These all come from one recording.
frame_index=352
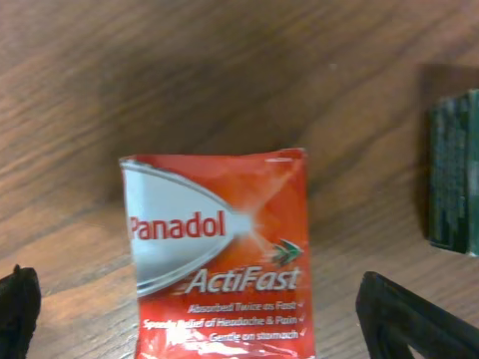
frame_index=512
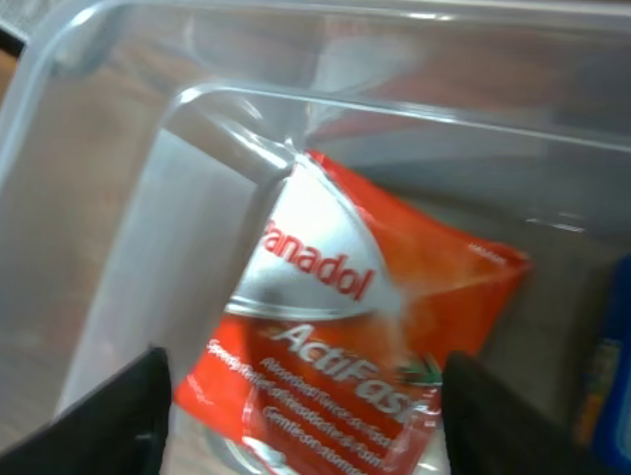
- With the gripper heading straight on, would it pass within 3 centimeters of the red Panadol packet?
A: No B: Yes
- B
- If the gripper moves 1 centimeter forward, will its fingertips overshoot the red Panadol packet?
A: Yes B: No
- B
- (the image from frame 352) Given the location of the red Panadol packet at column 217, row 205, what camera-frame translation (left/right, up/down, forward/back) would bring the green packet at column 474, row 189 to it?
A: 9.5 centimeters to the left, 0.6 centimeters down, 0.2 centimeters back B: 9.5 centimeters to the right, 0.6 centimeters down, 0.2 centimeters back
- A
